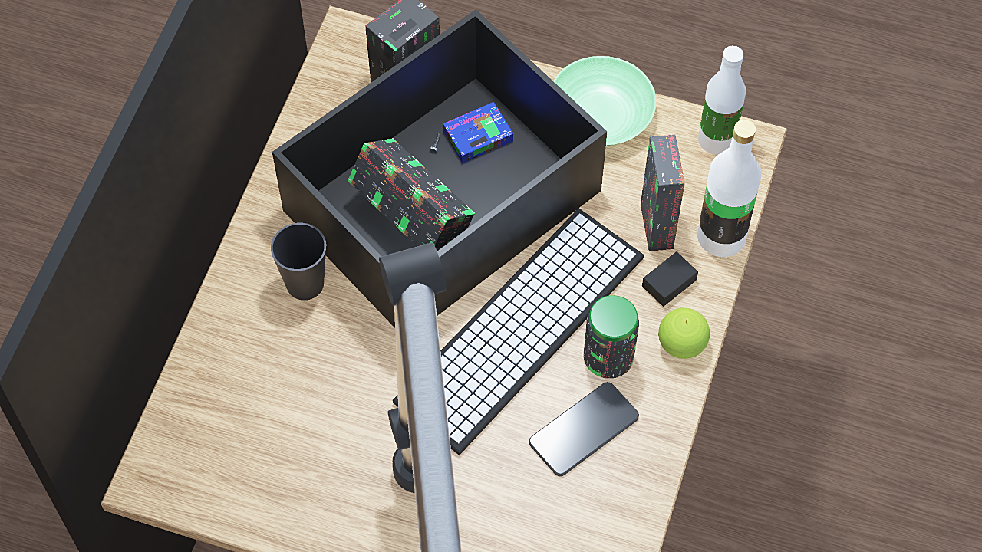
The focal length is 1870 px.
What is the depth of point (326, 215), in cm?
274.4
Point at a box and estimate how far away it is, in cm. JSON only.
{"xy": [662, 192], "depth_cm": 273.0}
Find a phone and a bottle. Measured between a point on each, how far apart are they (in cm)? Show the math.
Phone: pixel (584, 428), depth ≈ 272.7 cm
Bottle: pixel (723, 103), depth ≈ 284.5 cm
Difference across the image ≈ 53.3 cm
Depth difference = 284.5 - 272.7 = 11.8 cm
Total distance = √(difference across the image² + depth difference²) = √(53.3² + 11.8²) = 54.6 cm
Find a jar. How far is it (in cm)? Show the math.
Pixel: (611, 336)
Edge pixels: (585, 333), (636, 340)
Apparent size = √((636 - 585)² + (340 - 333)²) = 51 px
Actual size ≈ 7.4 cm
Depth = focal length × actual size / apparent size = 1870 × 7.4 / 51 = 271.3 cm
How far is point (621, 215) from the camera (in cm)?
291.2
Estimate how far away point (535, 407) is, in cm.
275.3
